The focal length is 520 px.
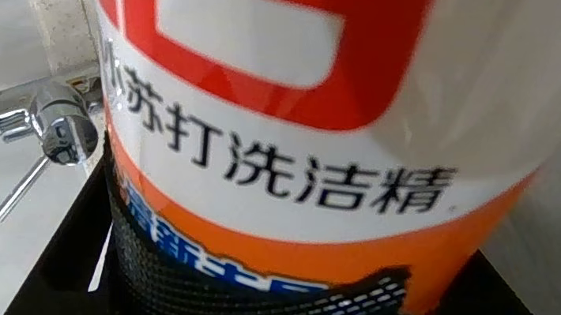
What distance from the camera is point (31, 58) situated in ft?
1.544

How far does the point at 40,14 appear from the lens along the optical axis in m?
0.449

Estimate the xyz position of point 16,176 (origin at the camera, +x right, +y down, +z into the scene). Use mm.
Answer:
(-280, 20, 511)

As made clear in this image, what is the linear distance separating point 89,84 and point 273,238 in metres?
0.369

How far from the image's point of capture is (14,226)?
1.760 feet

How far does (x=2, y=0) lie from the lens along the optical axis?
43.6 centimetres

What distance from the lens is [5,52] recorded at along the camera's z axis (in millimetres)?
455

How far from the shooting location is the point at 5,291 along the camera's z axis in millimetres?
564

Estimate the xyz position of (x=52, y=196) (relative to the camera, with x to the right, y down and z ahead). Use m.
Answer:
(-0.252, 0.043, 0.539)

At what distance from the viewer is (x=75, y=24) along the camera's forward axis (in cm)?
46.2

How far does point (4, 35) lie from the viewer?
0.448 m

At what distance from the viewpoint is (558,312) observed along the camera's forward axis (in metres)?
0.413

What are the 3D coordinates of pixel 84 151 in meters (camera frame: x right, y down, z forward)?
(-0.149, -0.005, 0.374)
